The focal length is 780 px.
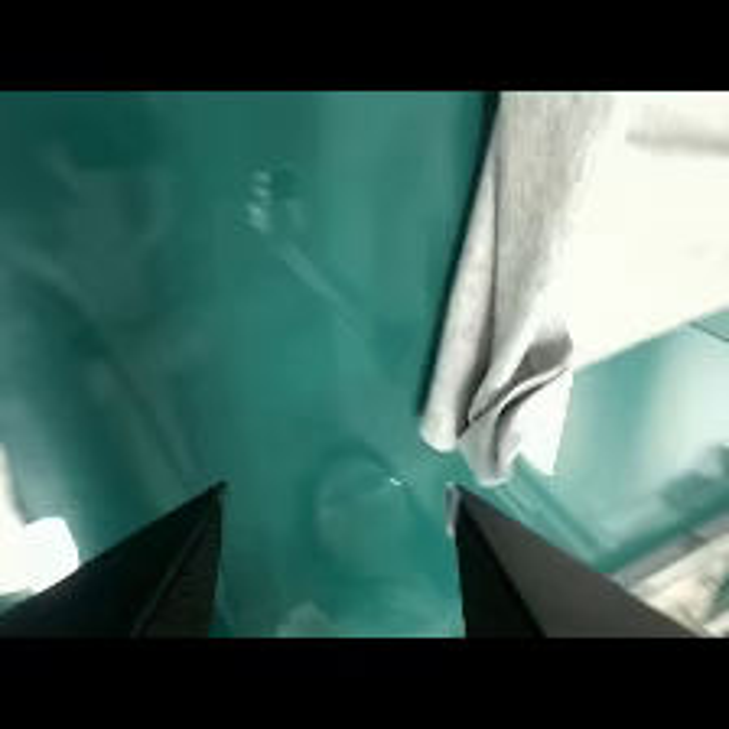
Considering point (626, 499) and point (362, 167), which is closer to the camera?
point (362, 167)

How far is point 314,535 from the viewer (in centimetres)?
33.9

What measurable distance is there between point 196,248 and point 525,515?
9.76 inches

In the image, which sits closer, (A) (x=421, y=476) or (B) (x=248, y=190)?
(B) (x=248, y=190)

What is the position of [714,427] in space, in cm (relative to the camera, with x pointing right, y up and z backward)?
(20.9, -2.8, -43.7)

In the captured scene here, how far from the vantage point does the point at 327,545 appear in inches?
13.64

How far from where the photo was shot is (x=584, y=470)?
1.331 ft

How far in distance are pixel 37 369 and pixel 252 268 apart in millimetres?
72

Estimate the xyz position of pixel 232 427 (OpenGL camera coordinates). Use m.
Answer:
(-0.038, -0.018, -0.281)

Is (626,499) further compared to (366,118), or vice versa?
(626,499)

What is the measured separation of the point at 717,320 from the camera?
1.227 ft

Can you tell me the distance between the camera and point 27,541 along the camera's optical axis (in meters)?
0.269

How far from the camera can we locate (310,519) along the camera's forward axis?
33.1 cm

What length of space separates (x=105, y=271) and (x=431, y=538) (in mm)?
217

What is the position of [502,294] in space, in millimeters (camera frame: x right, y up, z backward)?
(60, 30, -287)

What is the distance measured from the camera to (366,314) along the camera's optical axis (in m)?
0.277

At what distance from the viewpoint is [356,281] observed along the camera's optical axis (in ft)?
0.876

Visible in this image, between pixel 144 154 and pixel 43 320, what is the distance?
57 millimetres

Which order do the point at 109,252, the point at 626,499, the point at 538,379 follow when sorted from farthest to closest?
1. the point at 626,499
2. the point at 538,379
3. the point at 109,252

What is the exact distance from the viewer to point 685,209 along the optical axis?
0.315 metres

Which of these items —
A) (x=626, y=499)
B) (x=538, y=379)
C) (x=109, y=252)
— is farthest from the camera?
(x=626, y=499)

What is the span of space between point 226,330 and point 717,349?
0.263m

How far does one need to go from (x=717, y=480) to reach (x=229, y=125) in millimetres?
391
